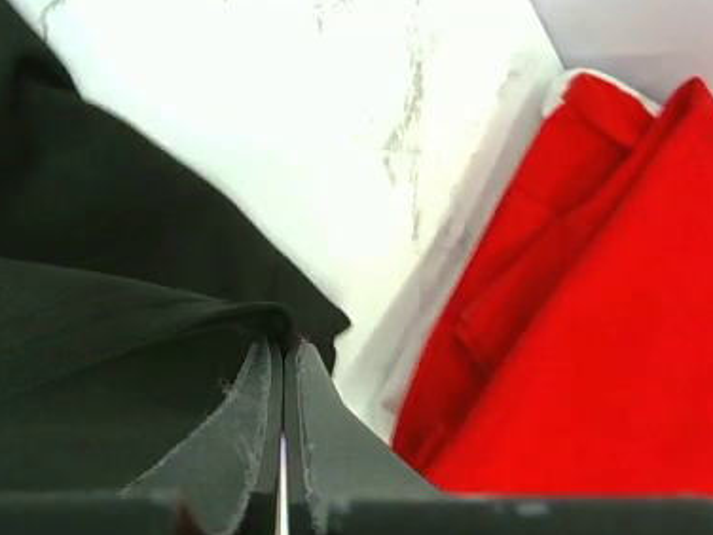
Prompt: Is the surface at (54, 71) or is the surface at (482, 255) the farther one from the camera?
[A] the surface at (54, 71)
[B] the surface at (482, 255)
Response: [B]

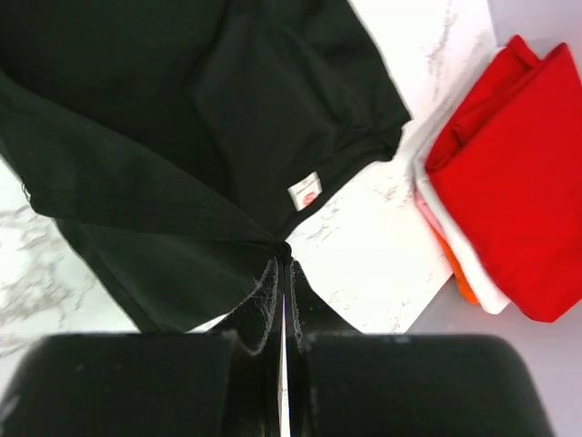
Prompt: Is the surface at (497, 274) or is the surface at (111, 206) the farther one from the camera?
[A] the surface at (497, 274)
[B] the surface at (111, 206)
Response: [A]

